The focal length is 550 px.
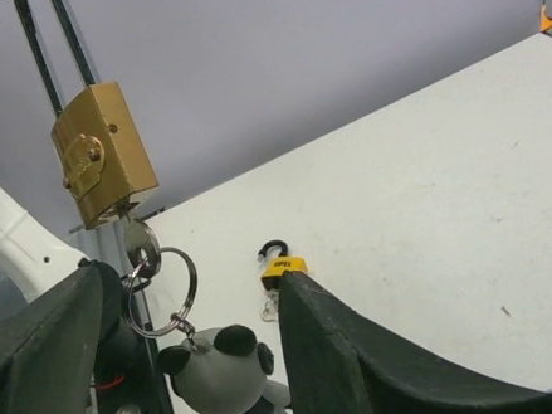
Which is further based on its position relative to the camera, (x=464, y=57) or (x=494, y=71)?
(x=464, y=57)

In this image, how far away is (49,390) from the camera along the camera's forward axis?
0.09 m

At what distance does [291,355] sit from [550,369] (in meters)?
0.46

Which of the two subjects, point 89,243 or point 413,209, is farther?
point 89,243

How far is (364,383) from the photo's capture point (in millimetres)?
81

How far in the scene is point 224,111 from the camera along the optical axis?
32.39 inches

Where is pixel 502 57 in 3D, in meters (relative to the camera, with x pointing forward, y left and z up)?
(0.878, -0.337, 0.226)

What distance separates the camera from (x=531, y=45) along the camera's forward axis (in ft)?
2.89

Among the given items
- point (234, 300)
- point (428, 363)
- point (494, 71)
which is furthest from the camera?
point (494, 71)

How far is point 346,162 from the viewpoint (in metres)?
0.80

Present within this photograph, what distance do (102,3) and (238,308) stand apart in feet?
1.37

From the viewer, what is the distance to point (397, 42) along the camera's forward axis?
34.20 inches

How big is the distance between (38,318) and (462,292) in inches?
21.67

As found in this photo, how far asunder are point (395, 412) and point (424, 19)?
2.877ft

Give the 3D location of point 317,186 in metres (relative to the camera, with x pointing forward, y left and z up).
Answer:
(0.776, -0.055, 0.028)

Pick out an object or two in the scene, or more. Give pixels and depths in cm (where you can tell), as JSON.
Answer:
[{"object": "silver key", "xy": [140, 243]}, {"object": "padlock", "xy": [106, 155], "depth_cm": 11.3}, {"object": "ring", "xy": [164, 291]}, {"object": "panda charm", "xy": [228, 379]}]

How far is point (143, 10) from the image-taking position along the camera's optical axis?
694mm

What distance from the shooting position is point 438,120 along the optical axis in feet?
2.65
